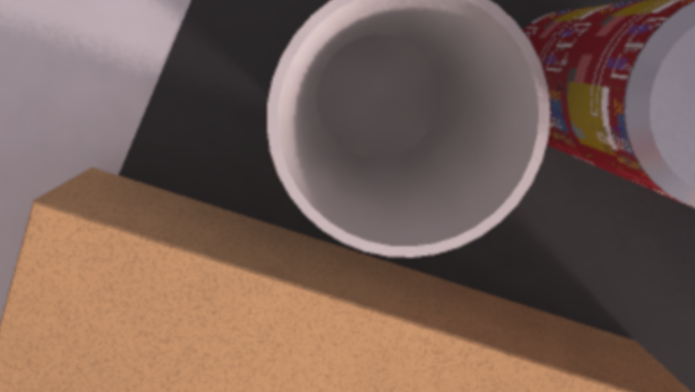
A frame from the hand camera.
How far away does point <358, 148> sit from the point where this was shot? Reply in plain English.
Close to 0.318 meters.
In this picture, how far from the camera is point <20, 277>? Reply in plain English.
Looks like 0.253 meters.
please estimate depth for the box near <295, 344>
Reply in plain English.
About 0.261 meters.
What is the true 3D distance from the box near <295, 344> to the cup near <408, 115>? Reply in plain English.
Around 0.106 meters, point to point.
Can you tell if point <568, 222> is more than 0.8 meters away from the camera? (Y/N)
N
